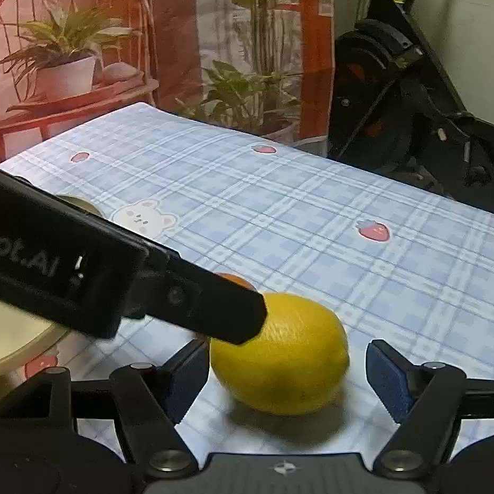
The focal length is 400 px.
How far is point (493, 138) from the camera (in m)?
0.813
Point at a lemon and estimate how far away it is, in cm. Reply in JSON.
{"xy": [283, 356], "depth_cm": 15.4}
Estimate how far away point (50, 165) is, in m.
0.417
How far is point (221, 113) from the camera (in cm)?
100.1
